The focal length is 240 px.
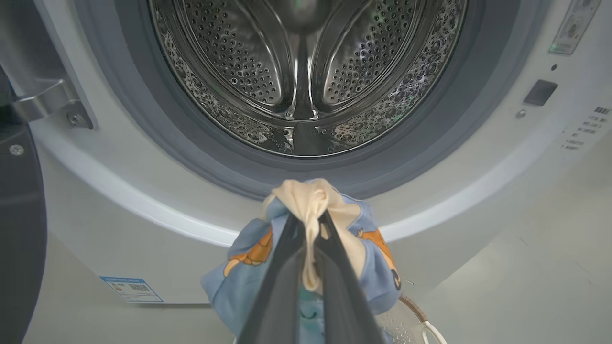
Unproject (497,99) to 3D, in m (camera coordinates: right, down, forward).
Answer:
(0.155, -0.052, 0.187)

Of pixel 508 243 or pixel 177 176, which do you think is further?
pixel 508 243

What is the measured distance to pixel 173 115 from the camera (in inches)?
7.10

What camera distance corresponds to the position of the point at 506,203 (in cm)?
24.8

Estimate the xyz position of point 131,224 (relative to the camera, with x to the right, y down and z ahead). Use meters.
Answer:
(-0.171, 0.059, 0.223)

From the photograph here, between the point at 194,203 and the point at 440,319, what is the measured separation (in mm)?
492

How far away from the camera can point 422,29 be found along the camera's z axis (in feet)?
1.05

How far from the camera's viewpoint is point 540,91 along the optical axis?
18.1 cm

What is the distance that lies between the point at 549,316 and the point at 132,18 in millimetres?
804

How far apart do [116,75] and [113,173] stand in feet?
0.32

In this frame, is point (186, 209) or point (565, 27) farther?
point (186, 209)

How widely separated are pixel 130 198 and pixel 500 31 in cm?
33.1

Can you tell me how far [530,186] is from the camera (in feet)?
0.77

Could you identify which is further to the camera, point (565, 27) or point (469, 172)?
point (469, 172)

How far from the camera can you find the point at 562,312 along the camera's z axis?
0.47m

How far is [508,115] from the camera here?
0.645ft

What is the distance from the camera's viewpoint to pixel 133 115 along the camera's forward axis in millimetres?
162
